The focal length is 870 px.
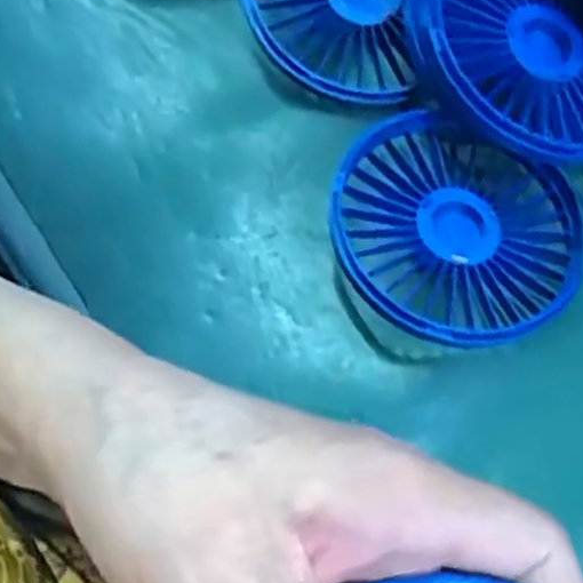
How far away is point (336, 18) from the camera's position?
0.330 metres

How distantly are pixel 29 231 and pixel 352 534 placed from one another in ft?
0.656

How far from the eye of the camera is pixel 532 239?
305mm

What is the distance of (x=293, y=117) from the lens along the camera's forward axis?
0.331m

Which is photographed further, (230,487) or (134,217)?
(134,217)

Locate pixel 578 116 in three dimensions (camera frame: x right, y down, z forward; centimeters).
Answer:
(9.9, -6.0, 29.9)

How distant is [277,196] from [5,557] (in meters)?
0.154

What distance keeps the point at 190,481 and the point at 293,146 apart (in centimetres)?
17.9

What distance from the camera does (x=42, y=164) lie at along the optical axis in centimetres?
33.6

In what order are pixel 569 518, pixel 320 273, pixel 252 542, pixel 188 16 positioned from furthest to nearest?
1. pixel 188 16
2. pixel 320 273
3. pixel 569 518
4. pixel 252 542

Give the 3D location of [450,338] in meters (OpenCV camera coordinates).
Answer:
(0.052, 0.015, 0.278)

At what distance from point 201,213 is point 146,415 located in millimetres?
144

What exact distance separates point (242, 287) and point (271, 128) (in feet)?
0.200

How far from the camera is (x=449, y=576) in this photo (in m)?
0.180

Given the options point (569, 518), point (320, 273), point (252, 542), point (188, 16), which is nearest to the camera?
point (252, 542)

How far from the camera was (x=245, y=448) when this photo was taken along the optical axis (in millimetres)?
177

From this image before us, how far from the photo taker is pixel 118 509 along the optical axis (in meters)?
0.174

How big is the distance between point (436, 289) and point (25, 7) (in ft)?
0.641

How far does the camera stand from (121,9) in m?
0.357

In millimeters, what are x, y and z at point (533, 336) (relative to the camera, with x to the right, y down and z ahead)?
(85, 16, 302)

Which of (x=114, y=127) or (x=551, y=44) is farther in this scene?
(x=114, y=127)

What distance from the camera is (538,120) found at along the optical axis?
29.4 centimetres
